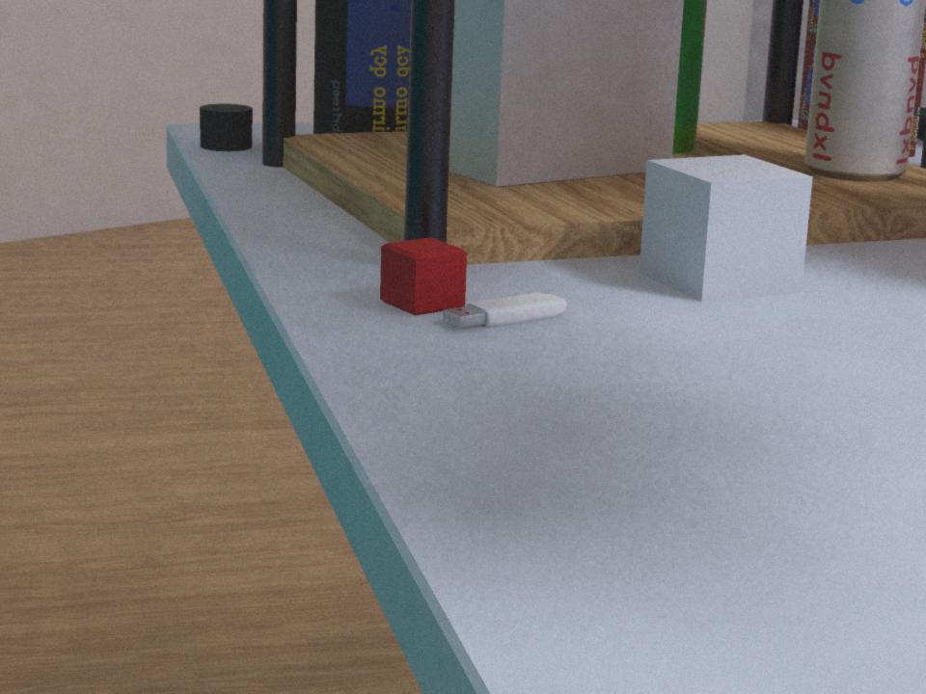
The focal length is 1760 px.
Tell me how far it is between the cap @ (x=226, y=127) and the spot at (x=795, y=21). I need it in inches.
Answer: 13.7 inches or so.
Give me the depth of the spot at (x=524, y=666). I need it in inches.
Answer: The camera is 16.1 inches from the spot at (x=524, y=666).
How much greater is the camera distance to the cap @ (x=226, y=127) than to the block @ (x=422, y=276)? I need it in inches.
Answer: The gap is 12.4 inches.
